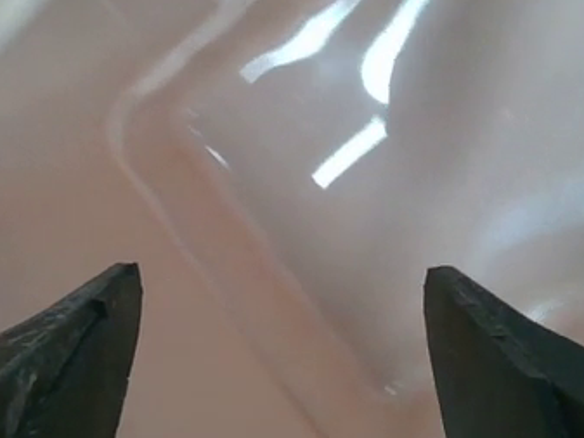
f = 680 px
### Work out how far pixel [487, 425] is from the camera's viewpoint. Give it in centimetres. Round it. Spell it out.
Ten centimetres

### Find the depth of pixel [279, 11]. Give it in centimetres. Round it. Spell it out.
Twenty-seven centimetres

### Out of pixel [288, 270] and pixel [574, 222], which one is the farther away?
Pixel [288, 270]

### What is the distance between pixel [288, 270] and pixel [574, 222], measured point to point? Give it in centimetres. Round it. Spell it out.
Twelve centimetres

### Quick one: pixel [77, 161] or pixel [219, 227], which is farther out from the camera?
Pixel [219, 227]

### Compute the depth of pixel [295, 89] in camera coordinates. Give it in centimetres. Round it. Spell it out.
Twenty-eight centimetres

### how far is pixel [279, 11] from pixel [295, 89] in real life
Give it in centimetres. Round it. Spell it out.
Three centimetres

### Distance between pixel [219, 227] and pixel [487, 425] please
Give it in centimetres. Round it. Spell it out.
Twenty centimetres

